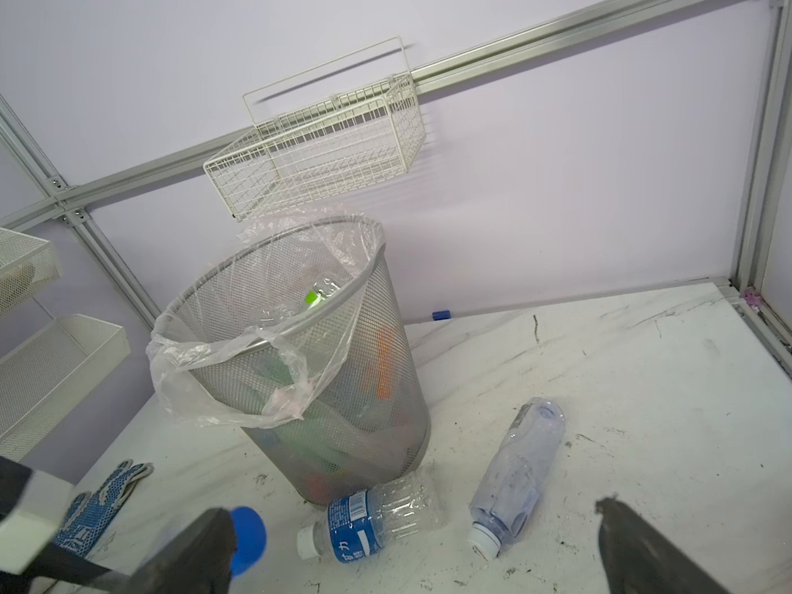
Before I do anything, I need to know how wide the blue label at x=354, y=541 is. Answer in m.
0.045
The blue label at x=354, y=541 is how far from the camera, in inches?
16.2
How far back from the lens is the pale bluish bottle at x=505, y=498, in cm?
40.0
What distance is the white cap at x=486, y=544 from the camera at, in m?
0.379
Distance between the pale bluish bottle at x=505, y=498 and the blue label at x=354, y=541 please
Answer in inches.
6.6
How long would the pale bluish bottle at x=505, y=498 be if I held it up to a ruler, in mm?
183
